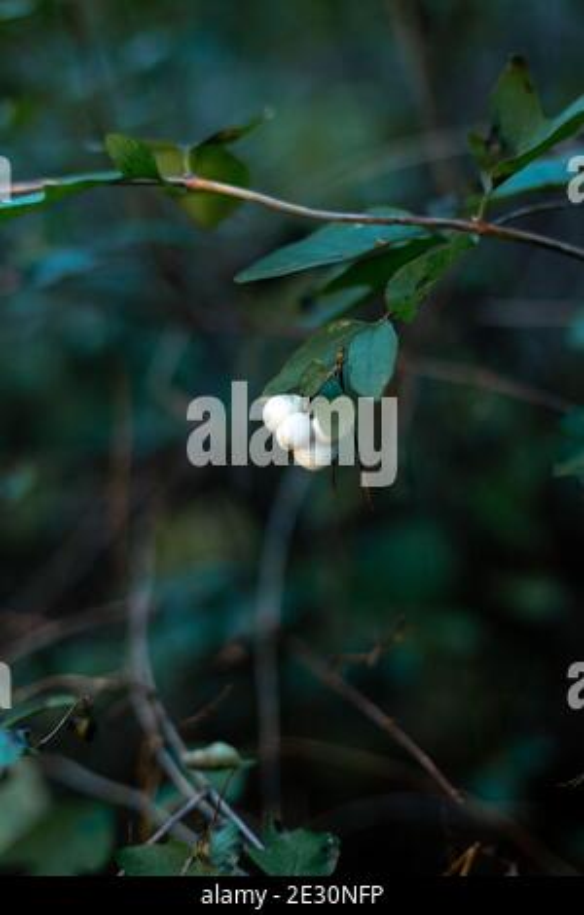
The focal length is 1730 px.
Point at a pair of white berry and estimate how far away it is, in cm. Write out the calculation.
Location: (298, 431)
Opposite edges: (271, 398), (328, 466)
Size in pixels = √((328 - 271)² + (466 - 398)²) = 89 px
Physical size ≈ 1.8 cm
Depth = focal length × physical size / size in pixels = 1730 × 1.8 / 89 = 35.0 cm
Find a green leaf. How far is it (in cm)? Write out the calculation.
Location: (331, 248)
Opposite edges: (236, 277), (423, 230)
Size in pixels = √((423 - 236)² + (277 - 230)²) = 193 px
Physical size ≈ 4.2 cm
Depth = focal length × physical size / size in pixels = 1730 × 4.2 / 193 = 37.6 cm
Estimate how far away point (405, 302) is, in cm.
35.6
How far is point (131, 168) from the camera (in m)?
0.36
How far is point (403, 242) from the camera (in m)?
0.39
